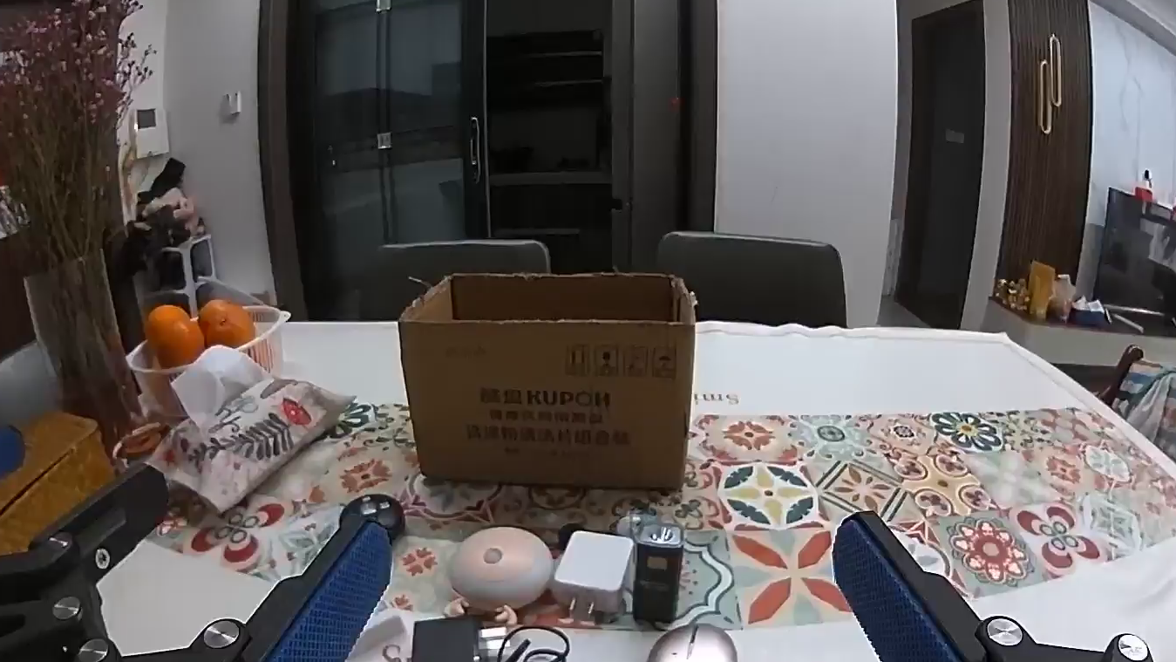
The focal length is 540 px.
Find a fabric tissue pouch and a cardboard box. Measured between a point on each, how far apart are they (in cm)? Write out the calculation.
Fabric tissue pouch: at (275, 418), depth: about 45.2 cm
Cardboard box: at (536, 378), depth: about 41.0 cm
Gap across the image: about 27.5 cm
Depth gap = 45.2 - 41.0 = 4.2 cm
Total distance = sqrt(gap across the image^2 + depth gap^2) = sqrt(27.5^2 + 4.2^2) = 27.8 cm
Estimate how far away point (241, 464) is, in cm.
39.7
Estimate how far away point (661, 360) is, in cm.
39.6
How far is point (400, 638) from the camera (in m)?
0.293
